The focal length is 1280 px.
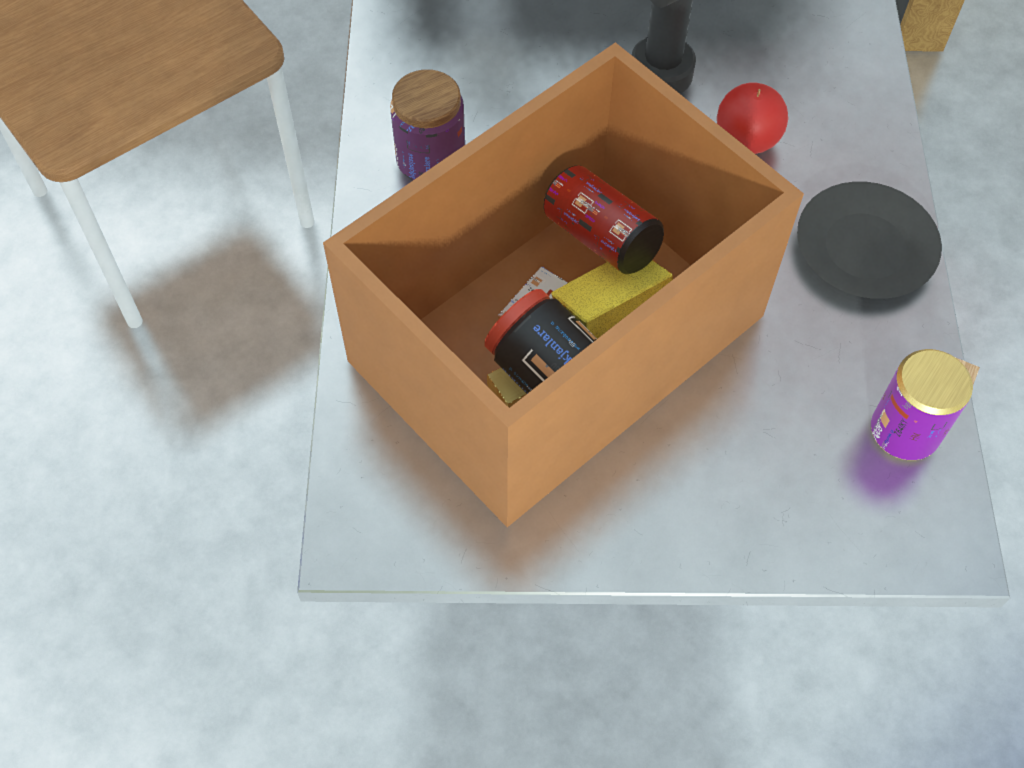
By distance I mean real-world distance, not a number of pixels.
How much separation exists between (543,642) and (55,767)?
0.785 meters

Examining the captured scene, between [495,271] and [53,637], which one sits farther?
[53,637]

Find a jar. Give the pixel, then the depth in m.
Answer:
[426,120], 1.411 m

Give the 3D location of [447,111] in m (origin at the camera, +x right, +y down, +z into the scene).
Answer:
(-0.071, -0.301, 1.416)

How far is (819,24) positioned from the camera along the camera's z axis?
163.7cm

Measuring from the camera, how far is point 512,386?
4.347 ft

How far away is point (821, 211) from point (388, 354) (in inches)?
21.80

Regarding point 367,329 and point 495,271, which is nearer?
point 367,329

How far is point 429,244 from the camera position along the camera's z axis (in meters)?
1.312

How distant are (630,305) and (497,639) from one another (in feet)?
3.052

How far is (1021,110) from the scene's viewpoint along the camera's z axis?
2.651 metres

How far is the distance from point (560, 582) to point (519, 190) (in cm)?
41.7

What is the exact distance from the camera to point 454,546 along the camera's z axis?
128.6cm

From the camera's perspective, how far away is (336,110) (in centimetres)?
263.8

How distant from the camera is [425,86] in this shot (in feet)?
4.702

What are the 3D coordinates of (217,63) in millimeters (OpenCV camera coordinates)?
(-479, -521, 2087)

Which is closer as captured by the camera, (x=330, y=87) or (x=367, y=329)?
(x=367, y=329)

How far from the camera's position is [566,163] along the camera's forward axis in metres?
1.401
